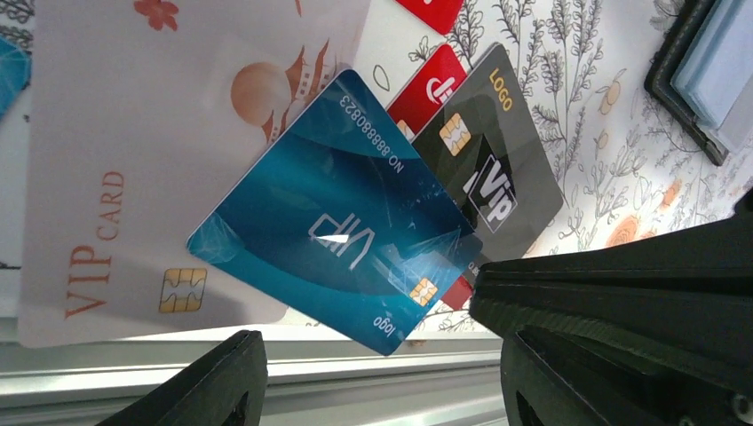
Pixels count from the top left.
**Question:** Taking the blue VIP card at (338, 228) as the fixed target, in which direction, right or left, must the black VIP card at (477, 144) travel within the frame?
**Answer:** left

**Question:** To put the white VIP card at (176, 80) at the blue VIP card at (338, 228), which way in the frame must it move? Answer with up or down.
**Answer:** down

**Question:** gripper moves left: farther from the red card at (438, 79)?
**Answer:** yes

